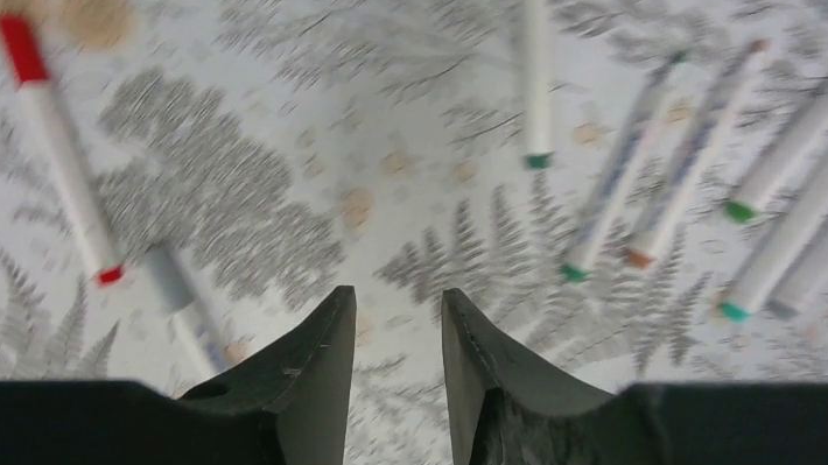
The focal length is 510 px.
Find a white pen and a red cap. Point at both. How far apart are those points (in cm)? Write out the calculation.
White pen: pixel (710, 126), depth ≈ 22.9 cm
Red cap: pixel (13, 23), depth ≈ 21.7 cm
Difference across the image ≈ 31.3 cm
Depth difference = 22.9 - 21.7 = 1.2 cm
Distance = sqrt(difference across the image^2 + depth difference^2) = sqrt(31.3^2 + 1.2^2) = 31.3 cm
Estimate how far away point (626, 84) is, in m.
0.226
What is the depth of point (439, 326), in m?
0.245
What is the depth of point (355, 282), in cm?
24.1
